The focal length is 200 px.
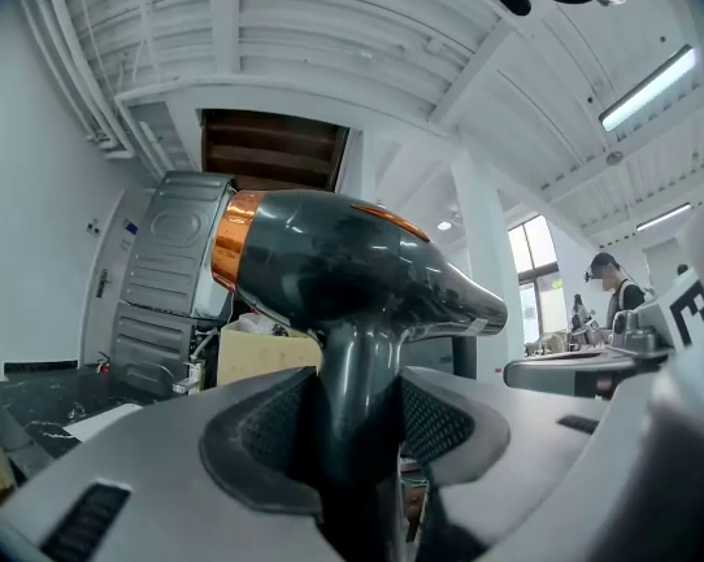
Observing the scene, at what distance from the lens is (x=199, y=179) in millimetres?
930

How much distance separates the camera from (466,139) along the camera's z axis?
55.31 inches

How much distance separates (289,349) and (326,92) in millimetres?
1603

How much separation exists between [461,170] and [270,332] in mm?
1871

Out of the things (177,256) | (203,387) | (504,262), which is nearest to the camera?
(203,387)

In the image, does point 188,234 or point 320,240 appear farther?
point 188,234

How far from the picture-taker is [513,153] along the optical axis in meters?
1.529

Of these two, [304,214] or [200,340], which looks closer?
[304,214]

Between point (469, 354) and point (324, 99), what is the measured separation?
2.236 m

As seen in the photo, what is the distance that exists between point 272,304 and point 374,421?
74 mm

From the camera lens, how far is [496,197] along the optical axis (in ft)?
4.202

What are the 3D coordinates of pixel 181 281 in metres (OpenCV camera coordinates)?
(-0.862, 0.008, 0.816)

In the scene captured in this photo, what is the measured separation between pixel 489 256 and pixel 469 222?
346mm

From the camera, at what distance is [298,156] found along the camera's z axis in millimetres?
1627

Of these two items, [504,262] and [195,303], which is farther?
[504,262]

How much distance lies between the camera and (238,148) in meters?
1.470

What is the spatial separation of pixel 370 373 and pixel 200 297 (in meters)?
1.102

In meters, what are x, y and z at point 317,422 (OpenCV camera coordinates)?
(-0.017, 0.069, 0.084)

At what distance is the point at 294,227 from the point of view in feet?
0.283

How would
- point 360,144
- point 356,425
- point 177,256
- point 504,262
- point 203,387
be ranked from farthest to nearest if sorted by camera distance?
point 360,144
point 504,262
point 177,256
point 203,387
point 356,425

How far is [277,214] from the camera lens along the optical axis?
0.088 meters

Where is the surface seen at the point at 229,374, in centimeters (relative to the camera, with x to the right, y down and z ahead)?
(-42.5, 32.8, 58.9)

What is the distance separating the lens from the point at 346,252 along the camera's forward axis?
88mm
